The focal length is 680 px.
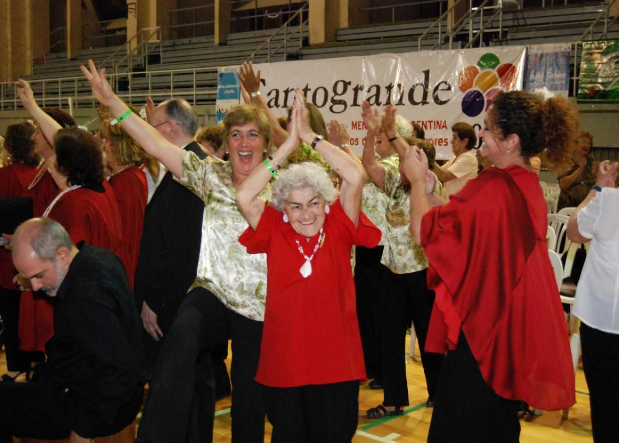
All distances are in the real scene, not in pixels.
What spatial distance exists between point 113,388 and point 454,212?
146 cm

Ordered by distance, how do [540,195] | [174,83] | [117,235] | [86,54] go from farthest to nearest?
1. [86,54]
2. [174,83]
3. [117,235]
4. [540,195]

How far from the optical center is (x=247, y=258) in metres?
2.96

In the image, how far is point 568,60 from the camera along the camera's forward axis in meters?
8.29

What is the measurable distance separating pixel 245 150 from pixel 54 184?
2093mm

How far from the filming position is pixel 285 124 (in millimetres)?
4762

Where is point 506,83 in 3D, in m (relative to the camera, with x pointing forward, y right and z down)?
(8.28, 2.42, -1.69)

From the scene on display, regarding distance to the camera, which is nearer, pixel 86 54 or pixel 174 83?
pixel 174 83

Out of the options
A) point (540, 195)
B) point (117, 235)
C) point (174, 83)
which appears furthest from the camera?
point (174, 83)

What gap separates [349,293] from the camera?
269 cm

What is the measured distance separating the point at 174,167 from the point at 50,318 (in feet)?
5.09

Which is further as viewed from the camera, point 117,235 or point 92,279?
point 117,235

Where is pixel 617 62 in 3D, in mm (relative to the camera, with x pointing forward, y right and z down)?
(8312, 3785, -1950)

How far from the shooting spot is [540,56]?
27.1 ft

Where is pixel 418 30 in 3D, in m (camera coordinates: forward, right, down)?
(13.30, 2.14, -3.76)

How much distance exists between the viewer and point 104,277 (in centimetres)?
271

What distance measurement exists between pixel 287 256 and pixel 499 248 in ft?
2.64

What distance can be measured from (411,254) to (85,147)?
1.97m

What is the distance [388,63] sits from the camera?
9.27m

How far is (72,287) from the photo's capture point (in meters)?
2.69

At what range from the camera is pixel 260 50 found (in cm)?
1508

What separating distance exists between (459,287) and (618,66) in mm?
7106

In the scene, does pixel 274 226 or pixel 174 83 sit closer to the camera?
pixel 274 226
